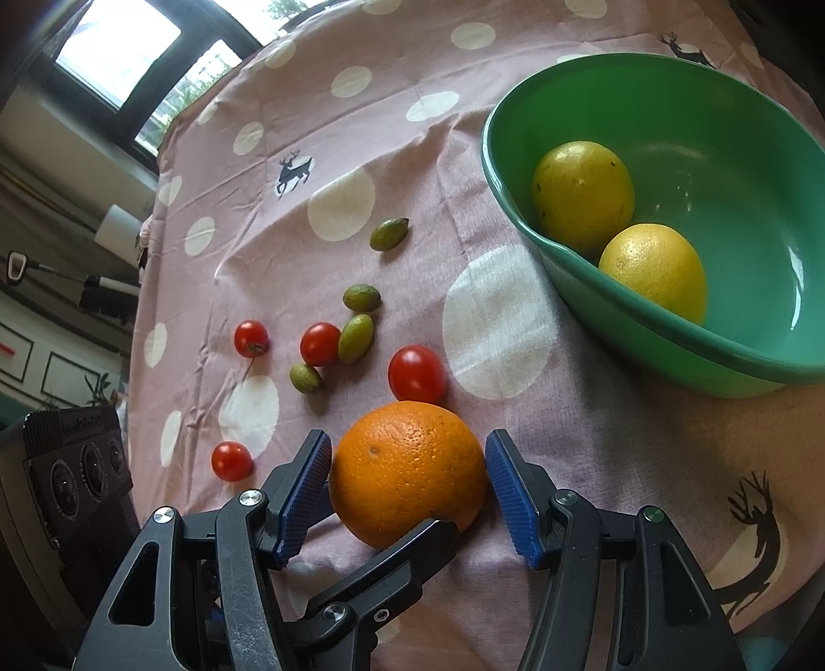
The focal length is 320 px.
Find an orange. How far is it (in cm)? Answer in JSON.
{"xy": [408, 464], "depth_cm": 10.1}
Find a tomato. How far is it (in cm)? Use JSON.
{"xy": [416, 373], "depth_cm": 14.5}
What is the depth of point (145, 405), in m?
0.350
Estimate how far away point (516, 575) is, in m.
0.084
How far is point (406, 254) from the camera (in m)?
0.206
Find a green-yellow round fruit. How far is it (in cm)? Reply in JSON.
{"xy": [582, 185], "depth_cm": 11.1}
